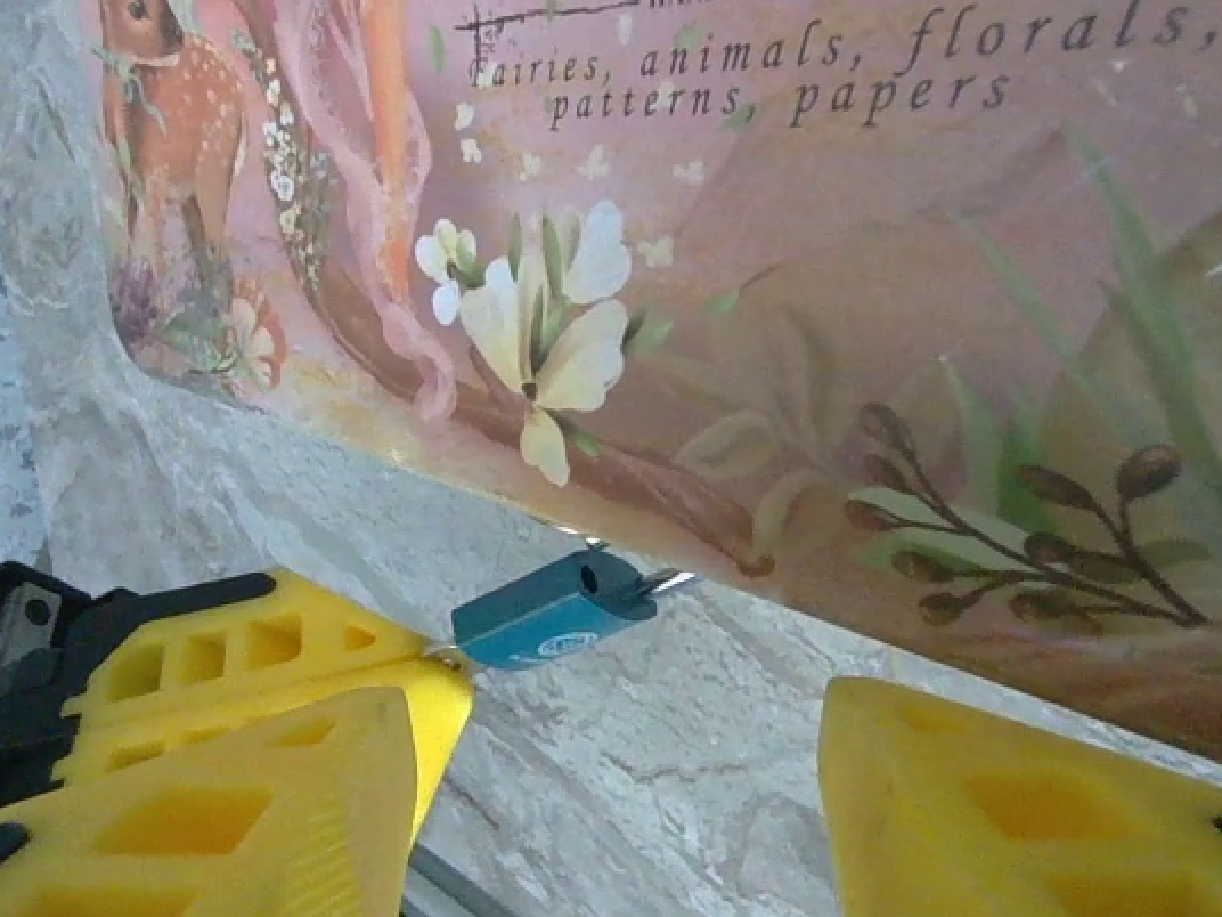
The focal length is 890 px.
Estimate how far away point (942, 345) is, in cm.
7.2
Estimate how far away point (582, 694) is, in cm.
23.8
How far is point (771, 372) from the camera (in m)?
0.083
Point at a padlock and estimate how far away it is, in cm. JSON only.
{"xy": [587, 596], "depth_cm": 13.1}
